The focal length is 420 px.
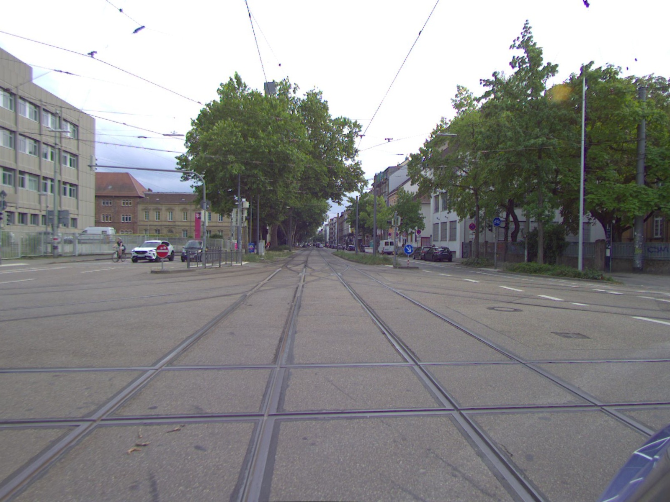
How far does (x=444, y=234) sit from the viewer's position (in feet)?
179

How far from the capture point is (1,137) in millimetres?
48885

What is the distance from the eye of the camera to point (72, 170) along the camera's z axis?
6401 centimetres

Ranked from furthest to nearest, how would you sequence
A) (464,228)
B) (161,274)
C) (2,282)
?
(464,228)
(161,274)
(2,282)

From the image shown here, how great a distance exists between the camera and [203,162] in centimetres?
3368

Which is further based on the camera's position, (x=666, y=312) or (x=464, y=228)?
(x=464, y=228)

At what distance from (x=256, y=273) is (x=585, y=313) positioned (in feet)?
42.3

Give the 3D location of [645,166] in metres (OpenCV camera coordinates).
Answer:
(17.09, -4.49, 23.85)

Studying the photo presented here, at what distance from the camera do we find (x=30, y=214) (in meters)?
54.6

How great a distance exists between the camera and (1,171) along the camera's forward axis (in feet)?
161

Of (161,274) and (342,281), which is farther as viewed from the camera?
(161,274)

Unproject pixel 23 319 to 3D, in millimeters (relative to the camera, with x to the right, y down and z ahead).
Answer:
(-5574, 1179, 7173)

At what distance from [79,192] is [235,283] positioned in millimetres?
65046

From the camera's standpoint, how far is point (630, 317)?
29.3 ft

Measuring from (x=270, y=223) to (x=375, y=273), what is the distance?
3113cm

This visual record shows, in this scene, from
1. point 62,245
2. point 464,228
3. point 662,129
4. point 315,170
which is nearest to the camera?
point 662,129

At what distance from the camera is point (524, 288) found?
550 inches

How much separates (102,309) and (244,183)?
28.9 metres

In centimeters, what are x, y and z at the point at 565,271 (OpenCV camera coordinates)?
(1186, 102, 2211)

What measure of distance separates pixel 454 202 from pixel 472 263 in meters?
11.5

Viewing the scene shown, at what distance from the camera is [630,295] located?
43.0 ft

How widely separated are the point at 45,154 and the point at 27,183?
20.3ft

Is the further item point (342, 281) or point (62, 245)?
point (62, 245)
